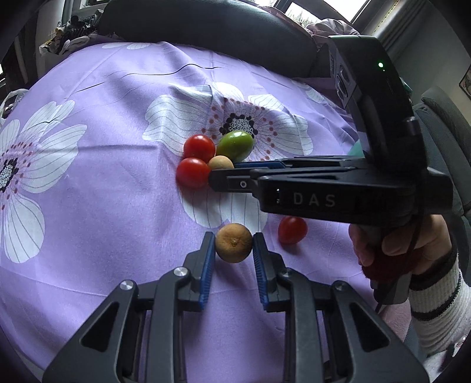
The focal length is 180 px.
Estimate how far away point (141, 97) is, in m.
0.17
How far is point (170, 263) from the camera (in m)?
0.10
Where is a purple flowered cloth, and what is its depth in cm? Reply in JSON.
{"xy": [95, 211], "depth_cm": 9.6}
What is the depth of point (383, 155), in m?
0.07
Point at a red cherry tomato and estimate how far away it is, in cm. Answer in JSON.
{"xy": [200, 146], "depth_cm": 15.9}
